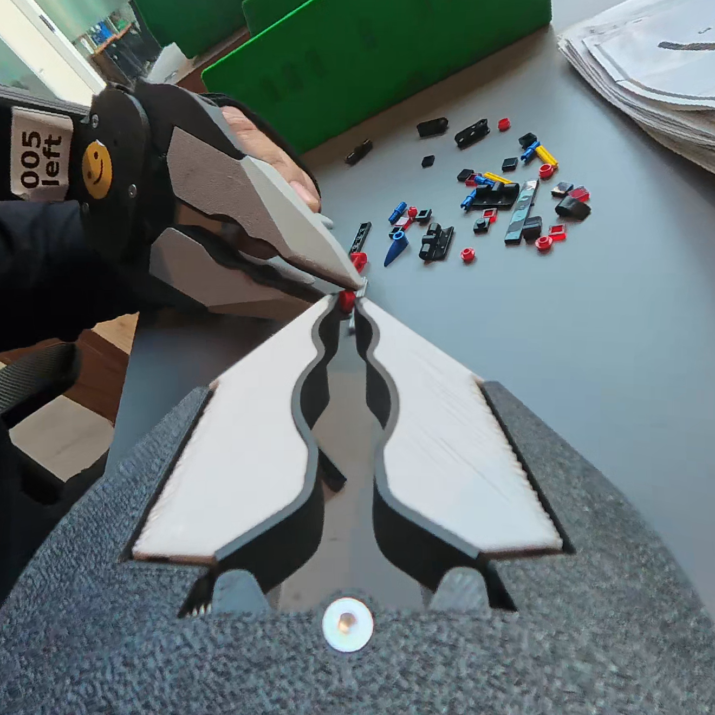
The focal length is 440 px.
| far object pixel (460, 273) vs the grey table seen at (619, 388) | pixel (460, 273) |
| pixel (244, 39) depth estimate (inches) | 20 |
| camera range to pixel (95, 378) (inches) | 35 |
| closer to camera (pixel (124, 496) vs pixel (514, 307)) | pixel (124, 496) |
